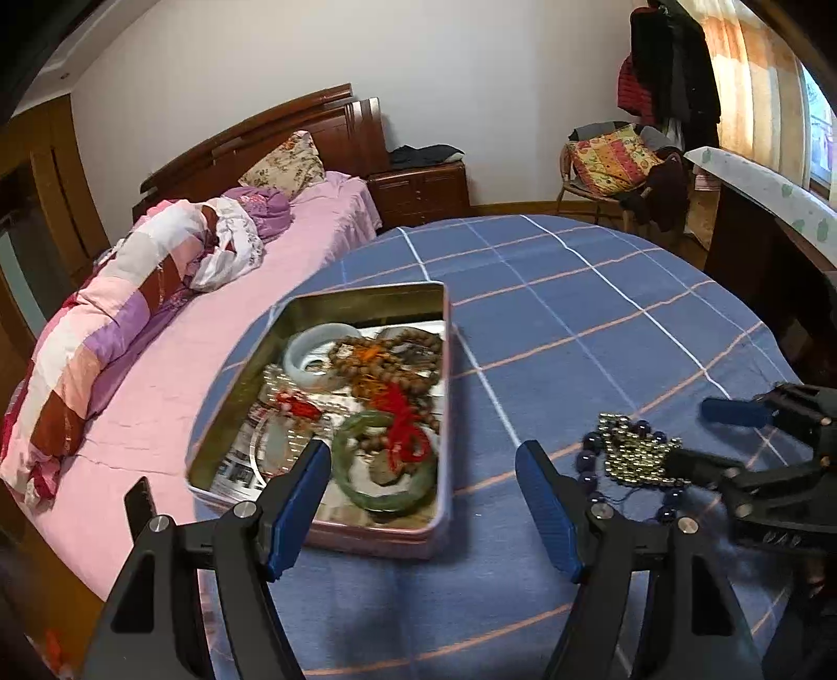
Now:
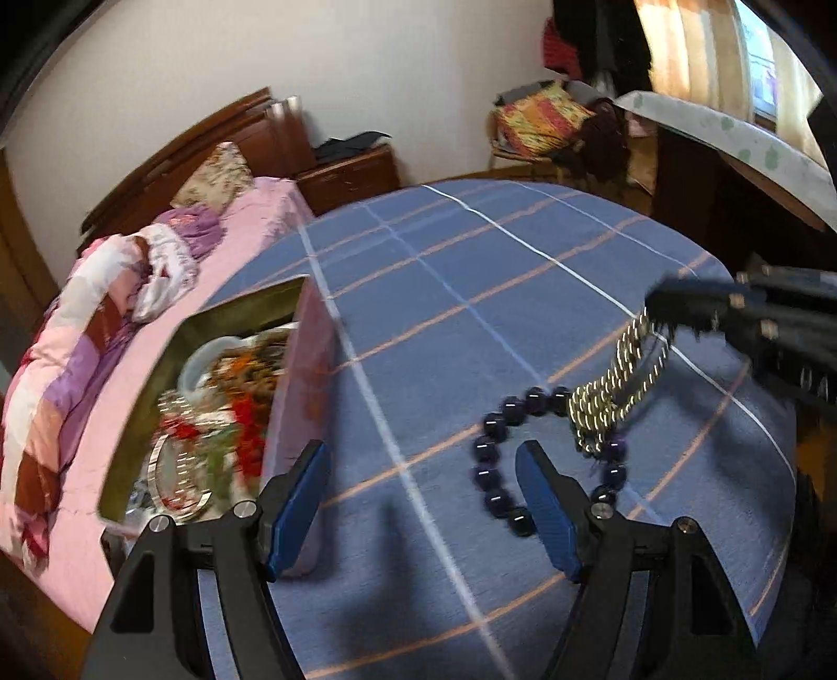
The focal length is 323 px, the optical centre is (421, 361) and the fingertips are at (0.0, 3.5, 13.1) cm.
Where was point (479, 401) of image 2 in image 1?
[589, 421]
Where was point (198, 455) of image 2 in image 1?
[310, 434]
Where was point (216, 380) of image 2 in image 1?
[336, 364]
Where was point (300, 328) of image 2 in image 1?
[447, 331]
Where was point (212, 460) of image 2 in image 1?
[337, 441]
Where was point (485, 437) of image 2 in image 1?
[588, 450]
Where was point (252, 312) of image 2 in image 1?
[364, 305]
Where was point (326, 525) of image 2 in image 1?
[458, 514]
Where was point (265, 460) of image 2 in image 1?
[429, 449]
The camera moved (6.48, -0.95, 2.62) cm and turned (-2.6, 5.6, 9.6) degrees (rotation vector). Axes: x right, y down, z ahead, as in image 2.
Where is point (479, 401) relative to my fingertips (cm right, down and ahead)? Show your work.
In image 1: (589, 421)
Lens distortion: too large to triangulate
Depth by eye ≈ 17.8 cm
Right of the camera = (x - centre x) × depth / focal length = (479 - 421) × 17.8 / 323 = 3.2 cm
Down from the camera = (y - centre y) × depth / focal length = (401 - 361) × 17.8 / 323 = 2.2 cm
Offset = (right, down, depth) - fingertips = (3.2, 2.2, 17.8) - (0.0, 3.5, 13.1) = (3.2, -1.3, 4.7) cm
If I closed now, would that point be between the fingertips? no
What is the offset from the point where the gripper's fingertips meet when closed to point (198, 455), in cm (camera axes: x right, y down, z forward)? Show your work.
In image 1: (310, 434)
Lens distortion: too large to triangulate
Depth by eye ≈ 17.5 cm
Right of the camera ≈ -15.3 cm
Down from the camera ≈ 6.4 cm
Offset = (right, down, depth) - fingertips = (-15.3, 6.4, 17.5) - (0.0, 3.5, 13.1) = (-15.3, 2.9, 4.4) cm
If I closed now, would that point be between the fingertips? no
